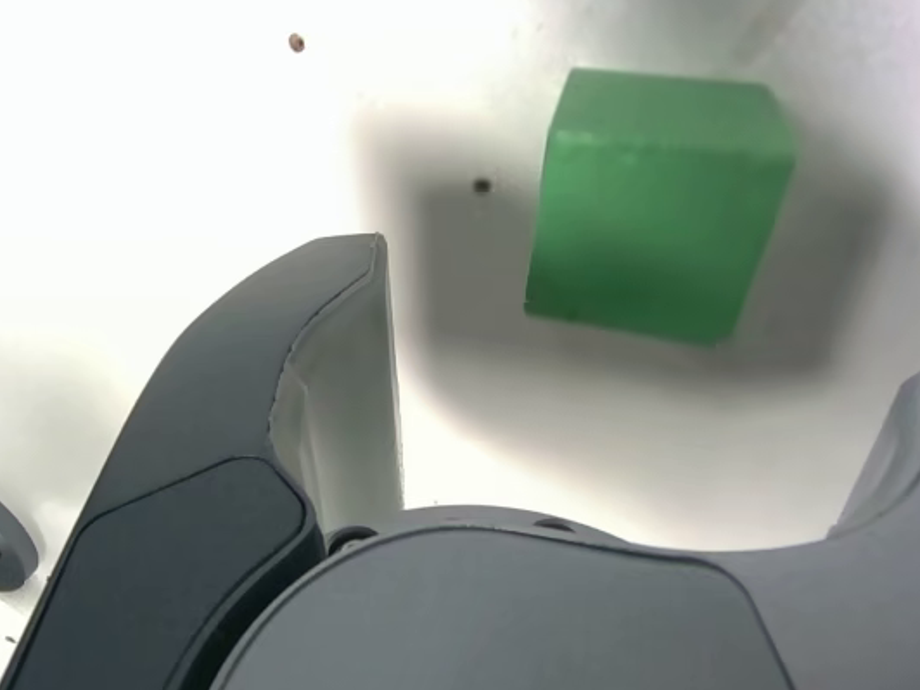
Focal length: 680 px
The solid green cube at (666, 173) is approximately 40 mm in width.
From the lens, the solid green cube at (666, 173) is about 117 mm away.
